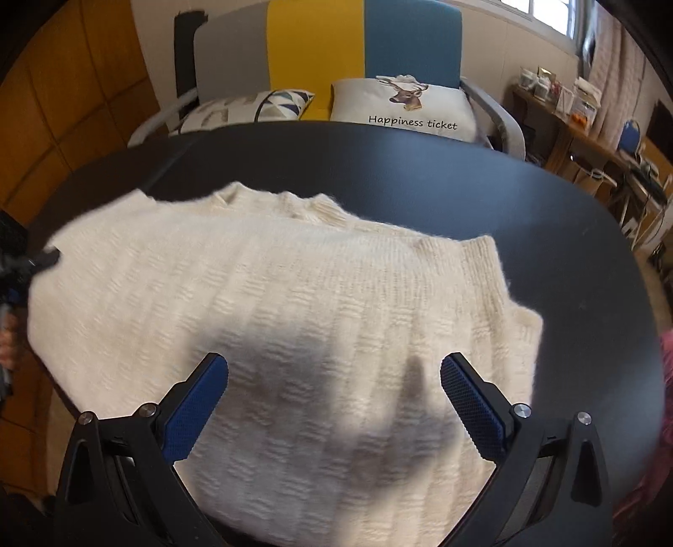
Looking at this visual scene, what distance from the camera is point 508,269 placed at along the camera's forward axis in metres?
0.235

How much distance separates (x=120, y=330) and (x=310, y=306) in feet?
0.564

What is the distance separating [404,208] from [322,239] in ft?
0.419

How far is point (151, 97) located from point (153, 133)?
2.209 feet

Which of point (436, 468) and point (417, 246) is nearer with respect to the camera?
point (436, 468)

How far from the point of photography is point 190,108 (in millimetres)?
887

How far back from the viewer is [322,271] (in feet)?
0.626

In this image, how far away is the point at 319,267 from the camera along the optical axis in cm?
19.2

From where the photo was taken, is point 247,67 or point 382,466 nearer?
point 382,466

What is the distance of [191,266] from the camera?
196 millimetres

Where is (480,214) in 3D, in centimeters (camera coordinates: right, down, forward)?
(18.4, -8.5, 28.1)

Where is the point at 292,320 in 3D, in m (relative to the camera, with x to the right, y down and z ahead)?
(-0.027, 0.025, 0.169)

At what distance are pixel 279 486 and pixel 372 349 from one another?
0.344 feet

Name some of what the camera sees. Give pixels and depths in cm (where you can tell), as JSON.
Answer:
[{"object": "black table", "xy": [421, 181], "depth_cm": 31.7}, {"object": "cream knit sweater", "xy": [274, 295], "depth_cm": 18.0}, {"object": "cluttered shelf", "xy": [589, 126]}]

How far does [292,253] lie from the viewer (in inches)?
7.91

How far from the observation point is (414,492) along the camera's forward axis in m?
0.110

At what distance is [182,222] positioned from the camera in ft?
0.761
